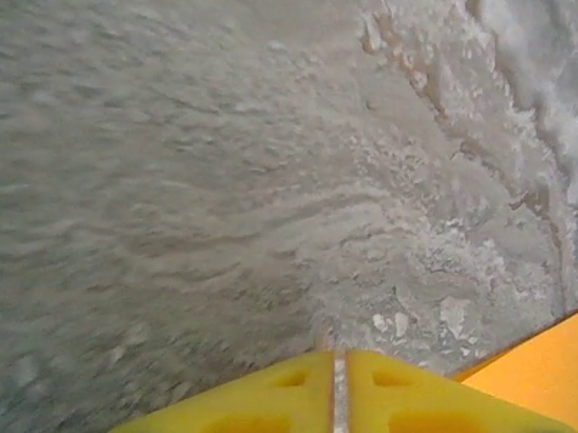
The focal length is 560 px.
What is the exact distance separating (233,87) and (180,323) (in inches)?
1.37

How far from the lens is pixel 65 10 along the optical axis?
6.5 cm

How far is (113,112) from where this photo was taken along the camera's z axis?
0.232 ft

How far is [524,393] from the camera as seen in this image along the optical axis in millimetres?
142

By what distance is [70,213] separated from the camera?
0.234ft

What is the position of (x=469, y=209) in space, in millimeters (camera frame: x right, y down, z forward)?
(37, -1, 113)

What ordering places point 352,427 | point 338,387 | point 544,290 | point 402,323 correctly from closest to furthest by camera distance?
point 352,427 → point 338,387 → point 402,323 → point 544,290

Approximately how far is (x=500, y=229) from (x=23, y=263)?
9.3 centimetres

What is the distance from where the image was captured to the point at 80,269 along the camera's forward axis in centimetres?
7.4

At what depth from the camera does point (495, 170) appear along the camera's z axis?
0.376ft

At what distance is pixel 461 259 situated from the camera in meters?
0.115

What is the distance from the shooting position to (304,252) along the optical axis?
3.65 inches

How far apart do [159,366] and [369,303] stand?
1.55 inches

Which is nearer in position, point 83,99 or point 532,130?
point 83,99

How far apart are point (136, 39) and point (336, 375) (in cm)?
5.6

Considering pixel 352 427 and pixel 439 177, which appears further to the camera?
pixel 439 177

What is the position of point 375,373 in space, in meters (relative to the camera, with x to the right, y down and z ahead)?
(0.013, 0.022, 0.082)

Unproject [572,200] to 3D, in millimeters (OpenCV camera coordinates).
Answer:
(70, -4, 134)

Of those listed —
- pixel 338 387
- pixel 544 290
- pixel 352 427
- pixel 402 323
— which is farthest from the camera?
pixel 544 290

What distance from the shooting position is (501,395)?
0.135 metres

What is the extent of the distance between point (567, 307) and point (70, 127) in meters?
0.130

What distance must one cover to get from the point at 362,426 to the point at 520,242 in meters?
0.076
